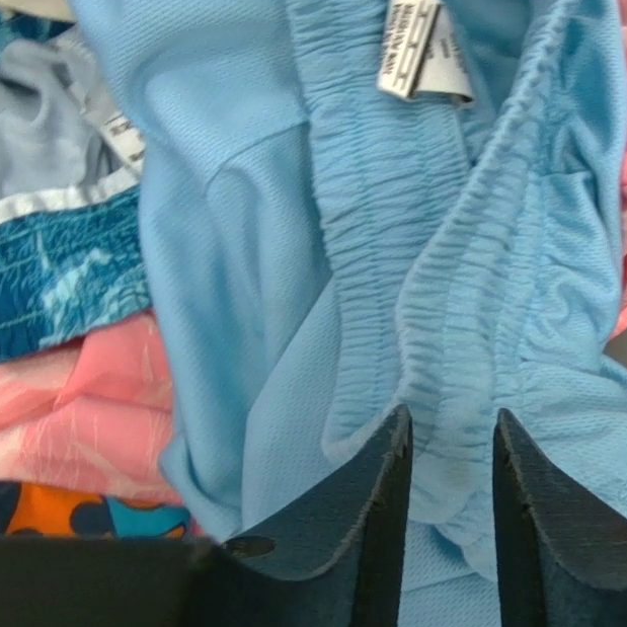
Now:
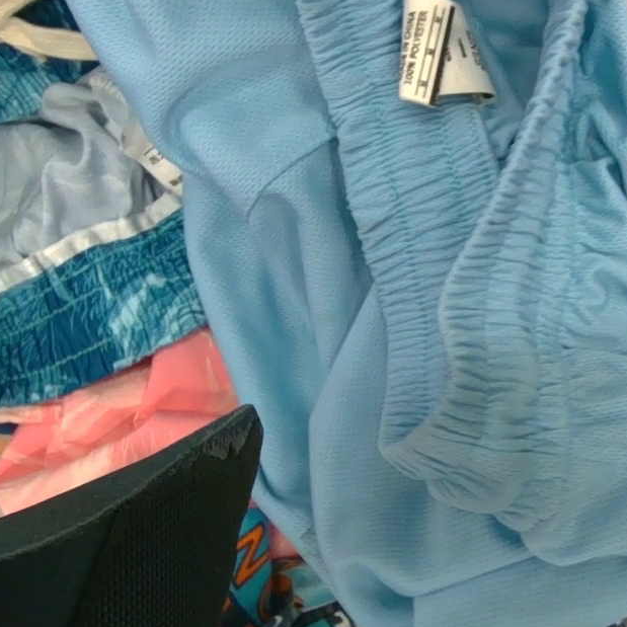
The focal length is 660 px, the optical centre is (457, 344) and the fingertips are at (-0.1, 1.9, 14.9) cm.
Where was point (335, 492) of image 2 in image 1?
[269, 493]
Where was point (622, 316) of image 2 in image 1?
[583, 333]
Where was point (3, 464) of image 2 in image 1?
out of view
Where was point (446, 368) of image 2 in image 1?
[399, 368]
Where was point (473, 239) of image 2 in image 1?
[437, 237]
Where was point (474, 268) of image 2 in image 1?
[436, 268]
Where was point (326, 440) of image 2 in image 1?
[265, 437]
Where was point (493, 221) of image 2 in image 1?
[460, 220]
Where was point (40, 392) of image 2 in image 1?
out of view
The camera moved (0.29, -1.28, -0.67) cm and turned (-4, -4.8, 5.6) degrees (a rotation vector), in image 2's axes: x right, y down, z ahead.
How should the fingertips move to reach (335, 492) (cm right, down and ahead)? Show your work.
Same point in image 1: (269, 493)
Lens distortion: small
With the camera's turn undone = (269, 493) rotated by (4, 4.8, -5.6) degrees = (342, 457)
Shift in y = 457 - 492 = -35 px
Pixels from centre = 457 - 344 = 113 px
Depth = (focal length · move down - pixels from centre · move ahead) / shift = (660 · (-1.28) - 113 · (-0.67)) / (-35) = (-844.8 - (-75.71)) / (-35) = -769.09 / (-35) = 22.0 cm
Right of the camera = (x - centre x) · depth / focal length = (335 - 457) · 22.0 / 660 = -4.1 cm
Down from the camera = (y - centre y) · depth / focal length = (492 - 344) · 22.0 / 660 = 4.9 cm
From the fingertips = (right, down, depth) - fingertips = (-4.1, 4.9, 22.0) - (-0.1, 1.9, 14.9) = (-4.0, 3.0, 7.1) cm
Between the fingers? no
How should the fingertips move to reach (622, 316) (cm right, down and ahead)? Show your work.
Same point in image 1: (583, 333)
Lens distortion: small
With the camera's turn undone = (583, 333) rotated by (4, 4.8, -5.6) degrees = (638, 271)
Shift in y = 271 - 316 = -45 px
Pixels from centre = 271 - 344 = -73 px
Depth = (focal length · move down - pixels from centre · move ahead) / shift = (660 · (-1.28) - (-73) · (-0.67)) / (-45) = (-844.8 - 48.91) / (-45) = -893.71 / (-45) = 19.9 cm
Right of the camera = (x - centre x) · depth / focal length = (622 - 457) · 19.9 / 660 = 5.0 cm
Down from the camera = (y - centre y) · depth / focal length = (316 - 344) · 19.9 / 660 = -0.8 cm
From the fingertips = (right, down, depth) - fingertips = (5.0, -0.8, 19.9) - (-0.1, 1.9, 14.9) = (5.1, -2.7, 5.0) cm
Between the fingers? no
